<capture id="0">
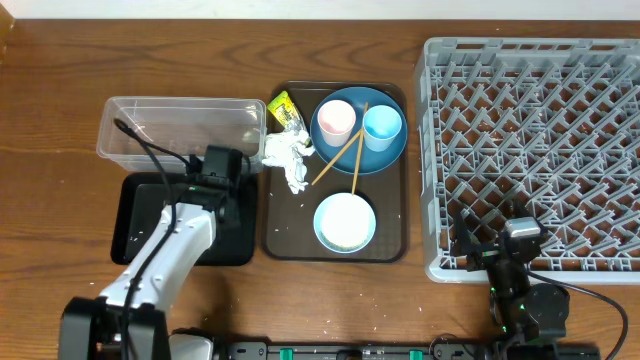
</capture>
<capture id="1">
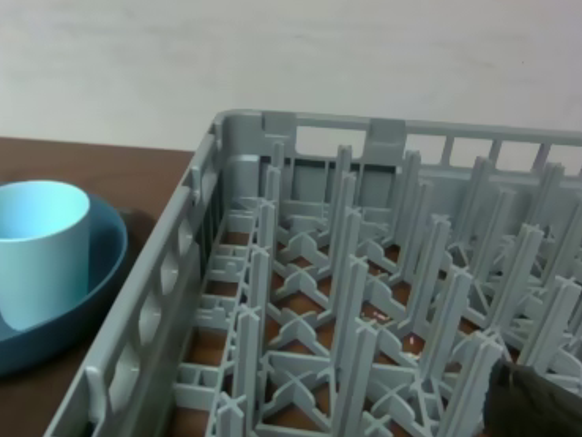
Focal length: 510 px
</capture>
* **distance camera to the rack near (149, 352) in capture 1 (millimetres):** 240
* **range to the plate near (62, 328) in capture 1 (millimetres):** 286
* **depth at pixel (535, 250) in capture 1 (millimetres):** 326
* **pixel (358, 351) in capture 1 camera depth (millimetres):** 236
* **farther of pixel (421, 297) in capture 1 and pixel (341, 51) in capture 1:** pixel (341, 51) in capture 1
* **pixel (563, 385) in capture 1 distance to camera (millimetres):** 314
